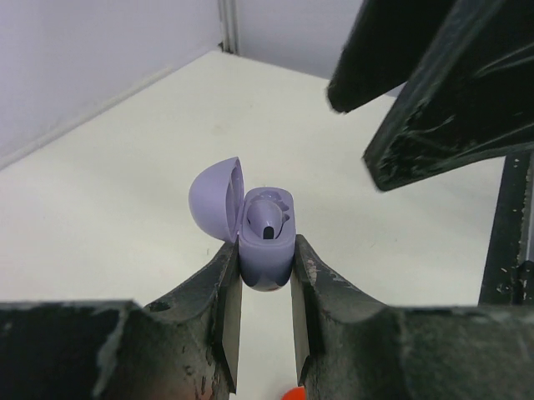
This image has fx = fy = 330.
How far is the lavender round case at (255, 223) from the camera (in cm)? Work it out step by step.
True size ≈ 4.6 cm
Edge pixels: (209, 167), (290, 266)
Size in pixels = √((290 - 209)² + (266 - 167)²) = 128 px
Distance = focal length × true size / size in pixels = 330 × 4.6 / 128 = 11.9 cm
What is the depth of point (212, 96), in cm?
68.2
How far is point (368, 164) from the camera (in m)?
0.092
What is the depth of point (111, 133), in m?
0.591
